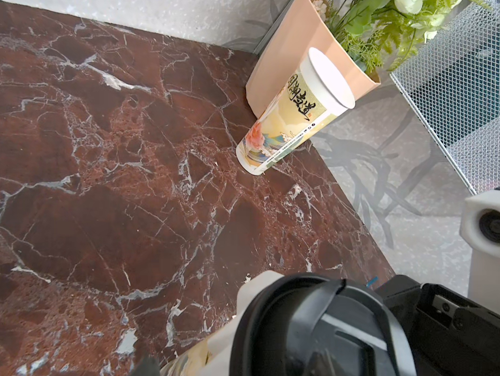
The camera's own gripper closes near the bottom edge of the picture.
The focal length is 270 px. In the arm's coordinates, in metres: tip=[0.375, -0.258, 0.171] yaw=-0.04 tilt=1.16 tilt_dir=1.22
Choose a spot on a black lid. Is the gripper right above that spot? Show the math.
Black lid: pixel (321, 365)
Going straight down, the gripper lands at: (235, 369)
Gap right in the picture: about 0.015 m
Gap up in the picture: about 0.001 m
Picture right, in the arm's axes = (cos(yaw), sin(yaw)) = (cos(-0.04), sin(-0.04)) = (0.999, -0.040)
Picture up, in the arm's axes = (-sin(yaw), cos(yaw)) = (0.040, 0.999)
Move = gap right * picture right + gap up * picture up = 0.015 * (0.999, -0.040) + 0.001 * (0.040, 0.999) = (0.015, 0.000) m
New position = tip + move = (0.375, -0.258) + (0.015, 0.000) = (0.390, -0.258) m
Length of the move = sqrt(0.015^2 + 0.000^2) = 0.015 m
Lined up (within 0.02 m)? 0.015 < 0.02, so yes
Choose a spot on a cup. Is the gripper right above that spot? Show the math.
Cup: pixel (316, 97)
Going straight down, the gripper lands at: (235, 369)
Gap right in the picture: about 0.136 m
Gap up in the picture: about 0.291 m
Picture right, in the arm's axes = (cos(yaw), sin(yaw)) = (cos(-0.04), sin(-0.04)) = (0.999, -0.040)
Picture up, in the arm's axes = (-sin(yaw), cos(yaw)) = (0.040, 0.999)
Move = gap right * picture right + gap up * picture up = 0.136 * (0.999, -0.040) + 0.291 * (0.040, 0.999) = (0.148, 0.285) m
New position = tip + move = (0.375, -0.258) + (0.148, 0.285) = (0.523, 0.027) m
Length of the move = sqrt(0.148^2 + 0.285^2) = 0.321 m
Lined up (within 0.02 m)? 0.321 >= 0.02, so no
